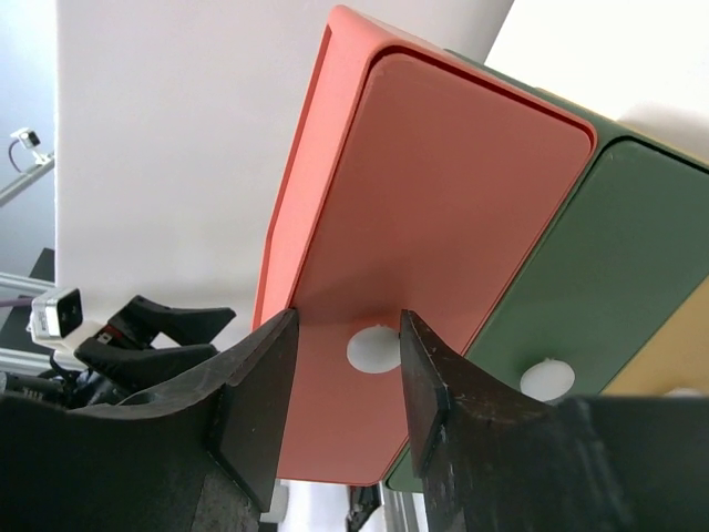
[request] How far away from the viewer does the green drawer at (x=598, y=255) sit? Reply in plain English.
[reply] The depth is 14.6 cm.
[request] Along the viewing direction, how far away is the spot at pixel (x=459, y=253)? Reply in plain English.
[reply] Roughly 13.8 cm from the viewpoint.
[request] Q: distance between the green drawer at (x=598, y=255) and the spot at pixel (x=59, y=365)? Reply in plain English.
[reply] They're about 51.3 cm apart.
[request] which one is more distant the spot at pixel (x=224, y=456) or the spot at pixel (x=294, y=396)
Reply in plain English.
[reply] The more distant is the spot at pixel (x=294, y=396).
